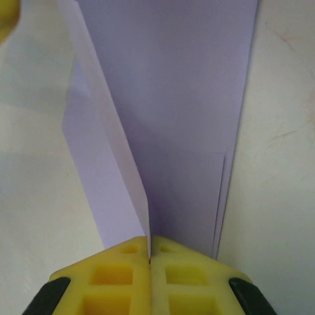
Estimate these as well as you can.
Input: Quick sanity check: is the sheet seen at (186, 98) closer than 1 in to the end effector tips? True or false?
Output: false
